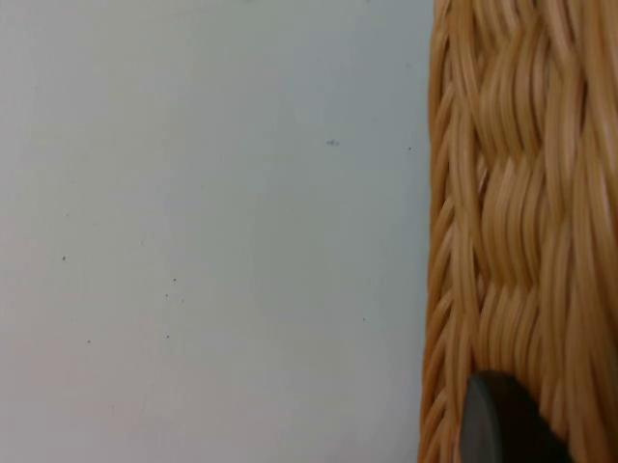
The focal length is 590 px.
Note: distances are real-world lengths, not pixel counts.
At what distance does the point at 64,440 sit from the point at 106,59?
0.455 ft

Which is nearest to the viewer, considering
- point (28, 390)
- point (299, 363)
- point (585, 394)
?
point (585, 394)

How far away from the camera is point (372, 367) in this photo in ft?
0.902

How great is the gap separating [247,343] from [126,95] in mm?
109

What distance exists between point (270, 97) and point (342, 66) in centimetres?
4.4

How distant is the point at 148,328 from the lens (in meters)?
0.223

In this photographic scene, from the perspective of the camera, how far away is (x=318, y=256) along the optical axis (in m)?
0.265

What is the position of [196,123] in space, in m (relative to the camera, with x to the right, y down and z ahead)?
(-0.047, -0.048, 0.241)

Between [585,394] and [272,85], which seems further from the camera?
[272,85]

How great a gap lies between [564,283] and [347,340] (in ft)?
0.565

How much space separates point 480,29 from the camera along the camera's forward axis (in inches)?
5.28

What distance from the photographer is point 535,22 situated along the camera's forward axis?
4.73 inches

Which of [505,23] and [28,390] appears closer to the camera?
[505,23]

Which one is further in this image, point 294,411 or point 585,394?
point 294,411

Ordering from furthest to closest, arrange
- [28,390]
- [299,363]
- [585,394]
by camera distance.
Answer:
1. [299,363]
2. [28,390]
3. [585,394]

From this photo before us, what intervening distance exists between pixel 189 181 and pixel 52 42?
69 millimetres

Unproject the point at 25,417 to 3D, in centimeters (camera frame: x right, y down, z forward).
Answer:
(-9.6, 5.9, 20.0)

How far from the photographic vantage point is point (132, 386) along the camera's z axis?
0.219 metres

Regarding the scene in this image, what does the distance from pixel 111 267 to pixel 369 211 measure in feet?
0.399

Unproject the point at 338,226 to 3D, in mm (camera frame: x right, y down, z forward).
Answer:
(12, -7, 272)

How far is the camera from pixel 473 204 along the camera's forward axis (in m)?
0.131

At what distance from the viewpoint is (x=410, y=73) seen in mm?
304

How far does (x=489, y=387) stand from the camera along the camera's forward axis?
0.106 meters
